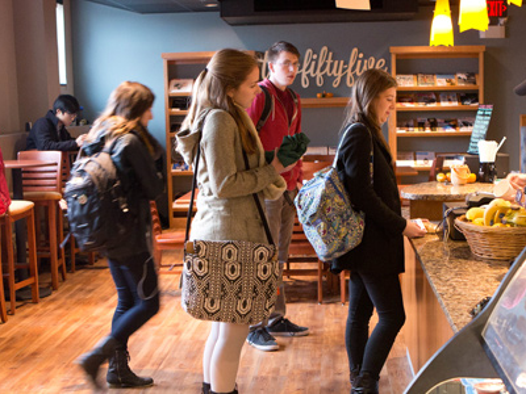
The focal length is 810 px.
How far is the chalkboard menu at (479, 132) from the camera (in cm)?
525.8
